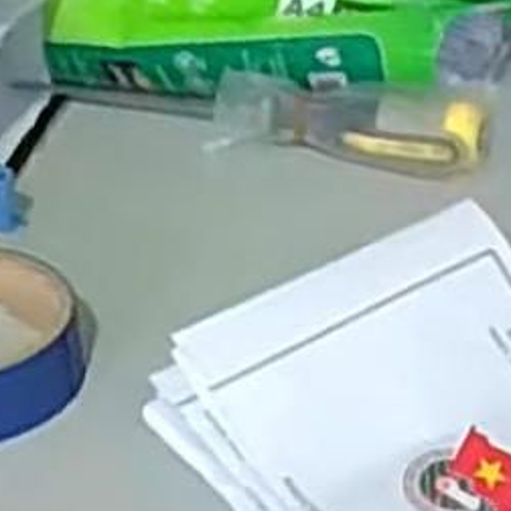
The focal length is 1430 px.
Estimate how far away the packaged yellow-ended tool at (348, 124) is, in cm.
70.5
